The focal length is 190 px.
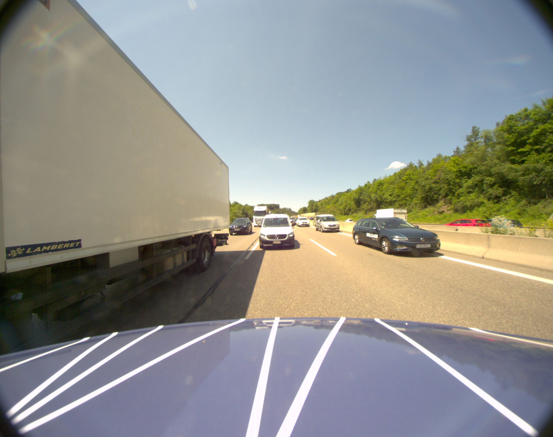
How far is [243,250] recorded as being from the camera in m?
10.2

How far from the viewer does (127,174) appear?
2817 millimetres

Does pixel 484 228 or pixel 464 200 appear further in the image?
pixel 464 200

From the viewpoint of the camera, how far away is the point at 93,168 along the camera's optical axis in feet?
7.49

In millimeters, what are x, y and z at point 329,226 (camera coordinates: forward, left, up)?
(18886, -5069, -616)

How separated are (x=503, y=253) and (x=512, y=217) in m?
32.6

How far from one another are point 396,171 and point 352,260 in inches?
3196

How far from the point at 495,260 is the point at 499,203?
39.4 m

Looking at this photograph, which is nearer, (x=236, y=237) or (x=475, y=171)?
(x=236, y=237)

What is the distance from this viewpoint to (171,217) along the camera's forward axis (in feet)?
12.9

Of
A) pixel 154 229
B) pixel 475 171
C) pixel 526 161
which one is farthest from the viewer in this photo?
pixel 475 171

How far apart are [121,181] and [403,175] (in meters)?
77.3

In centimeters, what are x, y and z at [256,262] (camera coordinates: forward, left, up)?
(751, 82, -160)

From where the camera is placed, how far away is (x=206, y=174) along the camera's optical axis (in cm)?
608

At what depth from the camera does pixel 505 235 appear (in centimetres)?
666

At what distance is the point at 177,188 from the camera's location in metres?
4.25

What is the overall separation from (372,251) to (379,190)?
66499 mm

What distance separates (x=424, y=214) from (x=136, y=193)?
180 ft

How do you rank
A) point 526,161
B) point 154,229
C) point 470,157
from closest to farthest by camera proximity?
point 154,229 < point 526,161 < point 470,157

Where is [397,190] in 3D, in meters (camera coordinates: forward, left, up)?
(58.38, -36.02, 8.95)

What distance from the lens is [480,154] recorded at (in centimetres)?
3326

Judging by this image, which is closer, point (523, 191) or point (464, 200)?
point (523, 191)

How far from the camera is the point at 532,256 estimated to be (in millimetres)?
5214
